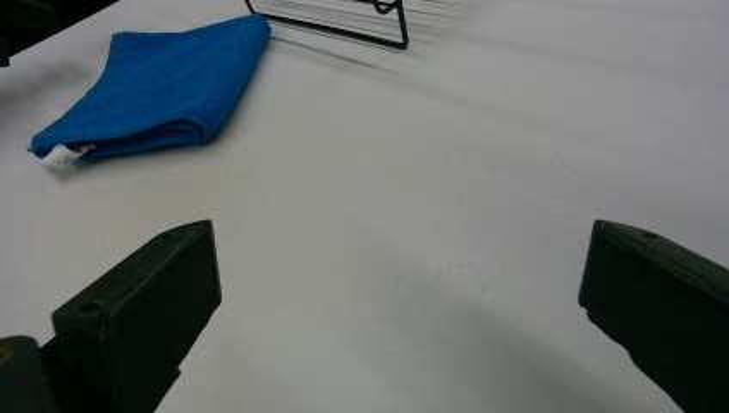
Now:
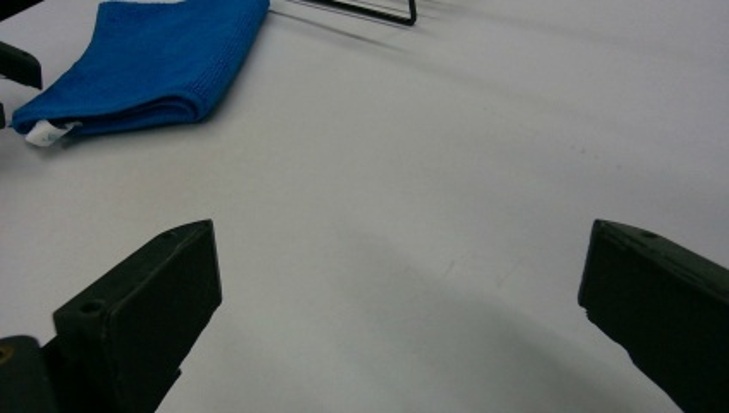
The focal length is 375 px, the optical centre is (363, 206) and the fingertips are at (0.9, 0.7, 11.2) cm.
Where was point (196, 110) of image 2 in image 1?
[202, 133]
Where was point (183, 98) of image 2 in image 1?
[189, 122]
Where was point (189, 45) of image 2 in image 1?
[196, 72]
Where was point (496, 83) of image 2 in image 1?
[483, 102]
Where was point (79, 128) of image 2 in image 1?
[93, 151]
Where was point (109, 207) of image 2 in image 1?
[120, 225]
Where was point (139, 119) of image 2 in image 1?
[148, 142]
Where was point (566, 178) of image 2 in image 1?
[548, 190]
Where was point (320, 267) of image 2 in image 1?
[317, 277]
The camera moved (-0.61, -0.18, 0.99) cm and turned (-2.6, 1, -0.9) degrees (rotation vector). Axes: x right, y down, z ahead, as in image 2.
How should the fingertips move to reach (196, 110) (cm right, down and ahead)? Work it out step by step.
In image 1: (202, 133)
Lens distortion: small
With the camera's turn undone = (202, 133) rotated by (2.6, -1, 0.9) degrees = (194, 112)
Shift in x = 194 − 196 = -2 px, too small to triangulate
Estimated depth ≈ 23.0 cm
Right of the camera = (x − centre x) × depth ÷ focal length = (196 − 363) × 23.0 ÷ 375 = -10.2 cm
Down from the camera = (y − centre y) × depth ÷ focal length = (110 − 206) × 23.0 ÷ 375 = -5.9 cm
From the fingertips = (right, down, depth) − fingertips = (-10.2, -5.9, 23.0) − (0.9, 0.7, 11.2) = (-11.1, -6.6, 11.8) cm
Between the fingers? no
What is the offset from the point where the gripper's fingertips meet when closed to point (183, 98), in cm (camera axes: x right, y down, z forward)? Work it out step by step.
In image 1: (189, 122)
Lens distortion: small
With the camera's turn undone = (189, 122) rotated by (2.6, -1, 0.9) degrees = (180, 100)
Shift in x = 180 − 183 = -3 px, too small to triangulate
Estimated depth ≈ 22.6 cm
Right of the camera ≈ -11.0 cm
Down from the camera ≈ -6.5 cm
From the fingertips = (right, down, depth) − fingertips = (-11.0, -6.5, 22.6) − (0.9, 0.7, 11.2) = (-11.9, -7.2, 11.4) cm
Between the fingers? no
